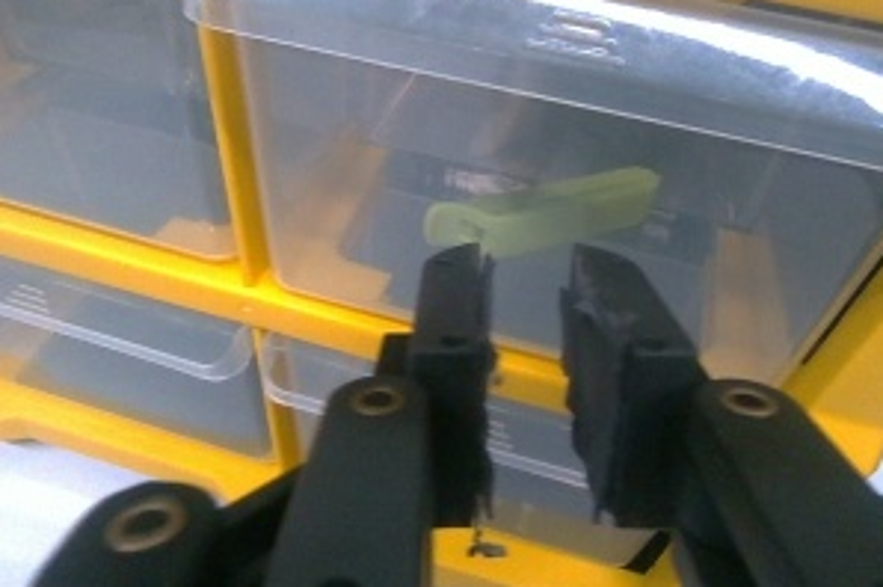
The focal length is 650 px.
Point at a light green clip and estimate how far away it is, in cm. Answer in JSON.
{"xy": [555, 214], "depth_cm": 9.5}
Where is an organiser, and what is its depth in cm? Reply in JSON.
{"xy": [19, 78], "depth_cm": 13.0}
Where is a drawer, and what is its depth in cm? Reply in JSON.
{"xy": [543, 502], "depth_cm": 18.8}
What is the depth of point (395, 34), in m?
0.091
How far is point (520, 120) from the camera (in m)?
0.105
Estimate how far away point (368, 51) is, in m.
0.092
